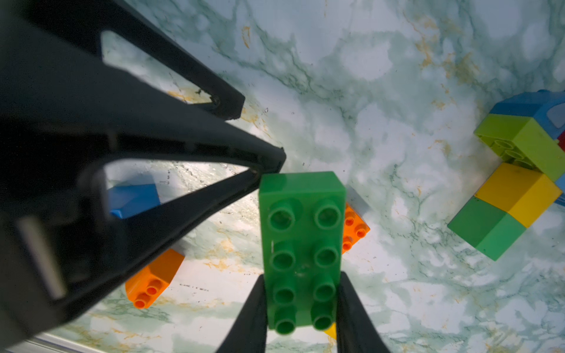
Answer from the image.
How far forward until the jaws are level with the green square brick located at (515, 136)?
I'd say 0.081 m.
How far is the fingertip position from the orange oblong brick located at (148, 283)?
Distance is 0.131 m.
Where does the green square brick located at (515, 136) sit laterally compared with the fingertips?
My estimate is 0.164 m to the right.
Which direction along the image's vertical axis must the gripper shift to point at the green square brick located at (515, 136)?
That's a move up.
